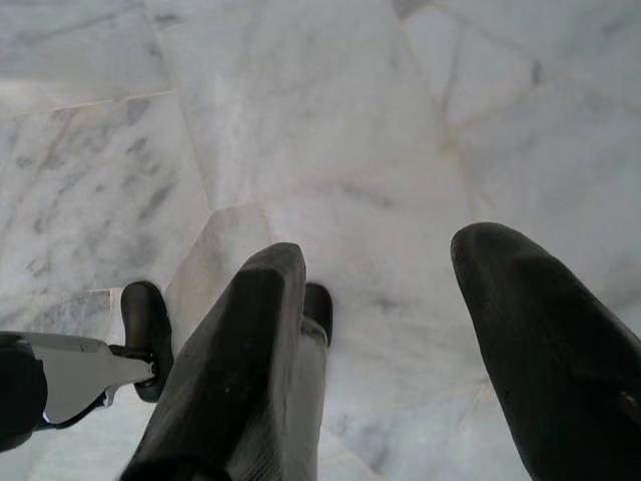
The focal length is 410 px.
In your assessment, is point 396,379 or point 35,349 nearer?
point 35,349

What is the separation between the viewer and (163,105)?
2.220 ft

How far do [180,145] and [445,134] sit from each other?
16.98 inches

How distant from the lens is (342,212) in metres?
0.650

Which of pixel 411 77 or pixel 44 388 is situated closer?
pixel 44 388

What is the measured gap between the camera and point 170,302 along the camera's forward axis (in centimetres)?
67.2

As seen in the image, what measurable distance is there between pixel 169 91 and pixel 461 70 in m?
0.477

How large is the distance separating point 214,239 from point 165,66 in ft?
0.998

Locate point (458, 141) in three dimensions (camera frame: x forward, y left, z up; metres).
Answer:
(0.635, -0.220, 0.150)

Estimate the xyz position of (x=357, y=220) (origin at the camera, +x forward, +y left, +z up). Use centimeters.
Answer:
(64.8, -6.1, 2.5)

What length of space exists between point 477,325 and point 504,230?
0.024 metres

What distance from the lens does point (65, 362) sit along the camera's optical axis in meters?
0.405

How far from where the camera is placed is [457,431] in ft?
2.064

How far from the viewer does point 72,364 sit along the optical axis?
0.416 m

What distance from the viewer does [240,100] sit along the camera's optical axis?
0.667 metres

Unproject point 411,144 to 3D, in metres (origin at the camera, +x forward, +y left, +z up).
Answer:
(0.641, -0.147, 0.146)

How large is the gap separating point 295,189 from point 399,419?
15.78 inches

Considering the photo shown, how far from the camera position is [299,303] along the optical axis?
88mm

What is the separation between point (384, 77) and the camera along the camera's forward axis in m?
0.646

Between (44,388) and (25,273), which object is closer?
(44,388)

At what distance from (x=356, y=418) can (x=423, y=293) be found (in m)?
0.227
